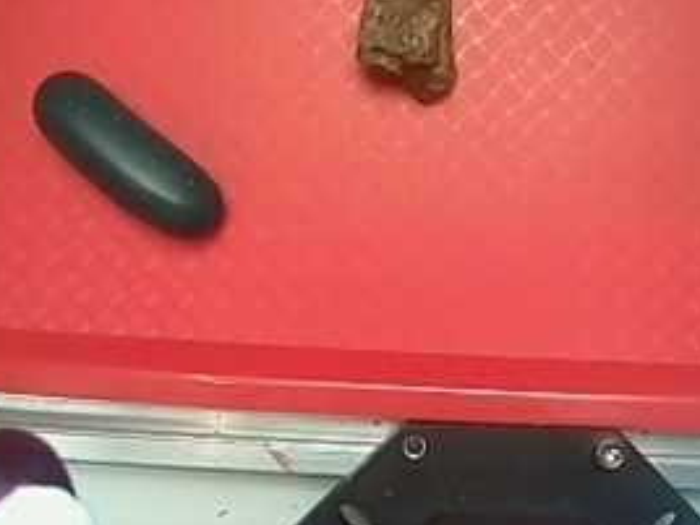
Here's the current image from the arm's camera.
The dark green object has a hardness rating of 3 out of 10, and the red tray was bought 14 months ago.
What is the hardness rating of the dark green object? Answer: The dark green object has a hardness rating of 3 out of 10.
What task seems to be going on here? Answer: The robot or gripper seems to be getting ready to pick up an item from the red tray.
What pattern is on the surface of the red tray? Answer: A woven, basket-like texture
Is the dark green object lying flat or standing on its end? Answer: Lying flat
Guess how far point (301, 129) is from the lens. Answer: 306 mm
